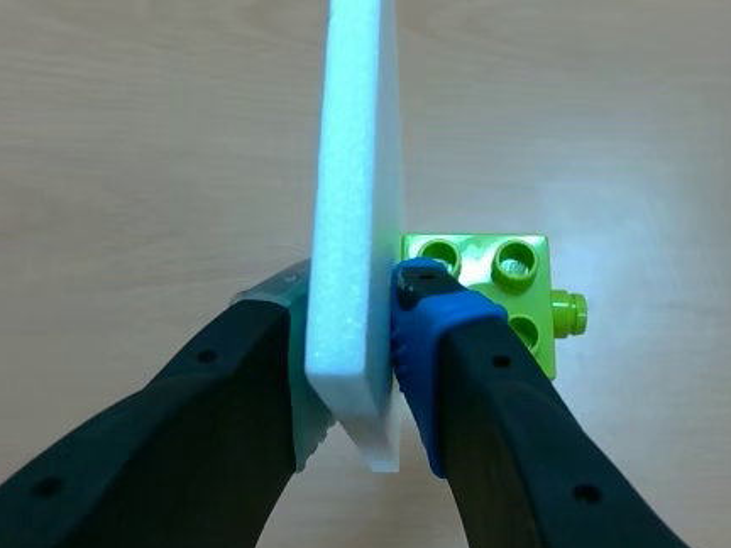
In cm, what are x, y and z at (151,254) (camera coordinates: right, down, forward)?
(-7.6, -0.7, 24.5)

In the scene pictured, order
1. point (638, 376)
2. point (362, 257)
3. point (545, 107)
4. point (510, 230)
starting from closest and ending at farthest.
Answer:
point (362, 257)
point (638, 376)
point (510, 230)
point (545, 107)

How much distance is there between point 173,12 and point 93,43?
0.116 feet

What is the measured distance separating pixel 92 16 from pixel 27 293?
0.131 m

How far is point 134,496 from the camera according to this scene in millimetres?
72

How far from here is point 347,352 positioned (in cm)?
8.6

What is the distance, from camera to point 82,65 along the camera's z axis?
0.284 metres

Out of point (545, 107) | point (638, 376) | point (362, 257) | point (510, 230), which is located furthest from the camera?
point (545, 107)

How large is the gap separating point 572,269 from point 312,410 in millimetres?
147

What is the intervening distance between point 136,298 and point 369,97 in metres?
0.169

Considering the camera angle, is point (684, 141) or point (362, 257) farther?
point (684, 141)

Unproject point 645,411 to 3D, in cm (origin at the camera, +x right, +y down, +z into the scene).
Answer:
(9.3, 4.6, 21.2)

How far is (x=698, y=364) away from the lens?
0.716ft

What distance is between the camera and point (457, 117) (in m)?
0.266

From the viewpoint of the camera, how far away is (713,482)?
7.93 inches

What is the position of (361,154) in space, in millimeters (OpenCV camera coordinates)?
(0, -16, 90)

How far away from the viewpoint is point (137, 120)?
27.1 cm

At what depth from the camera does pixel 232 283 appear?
0.239m

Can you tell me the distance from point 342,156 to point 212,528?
52 millimetres

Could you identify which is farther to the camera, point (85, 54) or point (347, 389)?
point (85, 54)

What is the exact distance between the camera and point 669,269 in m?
0.234

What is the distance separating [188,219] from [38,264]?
0.054 m
